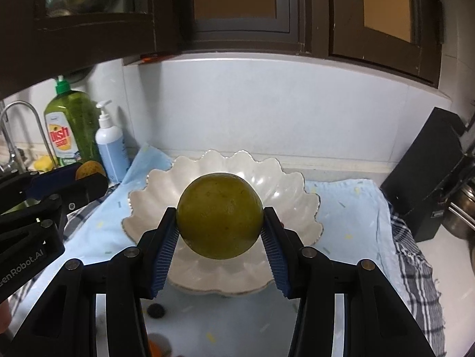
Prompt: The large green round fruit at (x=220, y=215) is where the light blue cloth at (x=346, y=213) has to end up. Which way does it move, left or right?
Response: Left

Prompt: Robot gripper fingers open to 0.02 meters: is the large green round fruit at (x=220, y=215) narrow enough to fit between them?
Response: No

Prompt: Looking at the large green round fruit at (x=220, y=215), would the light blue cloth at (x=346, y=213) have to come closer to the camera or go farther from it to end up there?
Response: Closer

